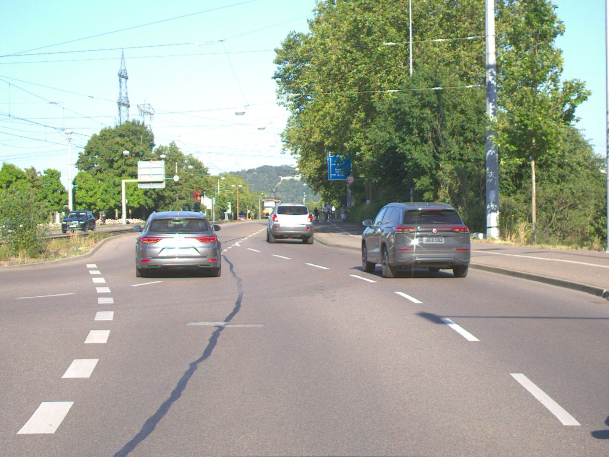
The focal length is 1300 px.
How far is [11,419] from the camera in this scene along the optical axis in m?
9.56

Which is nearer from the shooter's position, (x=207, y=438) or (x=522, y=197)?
(x=207, y=438)

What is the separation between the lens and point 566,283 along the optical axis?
25303mm

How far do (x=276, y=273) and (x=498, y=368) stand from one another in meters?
17.2

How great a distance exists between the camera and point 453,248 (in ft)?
88.2

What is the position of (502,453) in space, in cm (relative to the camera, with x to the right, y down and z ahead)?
(126, 141, 824)

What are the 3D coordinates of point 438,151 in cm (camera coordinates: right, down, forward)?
(607, -345, 5915)

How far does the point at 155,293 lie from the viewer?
76.6 feet

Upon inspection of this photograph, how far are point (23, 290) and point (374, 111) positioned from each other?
4336cm

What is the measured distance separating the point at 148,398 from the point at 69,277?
17.8 m

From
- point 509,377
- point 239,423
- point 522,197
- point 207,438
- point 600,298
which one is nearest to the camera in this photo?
point 207,438

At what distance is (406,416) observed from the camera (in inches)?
383

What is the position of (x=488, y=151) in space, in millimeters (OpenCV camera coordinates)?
(8159, -3381, 57858)

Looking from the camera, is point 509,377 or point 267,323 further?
point 267,323

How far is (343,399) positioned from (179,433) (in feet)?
6.47

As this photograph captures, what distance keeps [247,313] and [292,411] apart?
8.91 m

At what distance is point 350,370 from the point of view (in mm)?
12489

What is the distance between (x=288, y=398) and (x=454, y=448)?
2.64 metres

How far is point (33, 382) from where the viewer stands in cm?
1170

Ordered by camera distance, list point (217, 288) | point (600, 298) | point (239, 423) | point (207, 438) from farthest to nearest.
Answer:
point (217, 288) > point (600, 298) > point (239, 423) > point (207, 438)

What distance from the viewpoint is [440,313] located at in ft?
61.5

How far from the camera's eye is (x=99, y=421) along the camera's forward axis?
31.3 ft

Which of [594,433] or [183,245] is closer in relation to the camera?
[594,433]
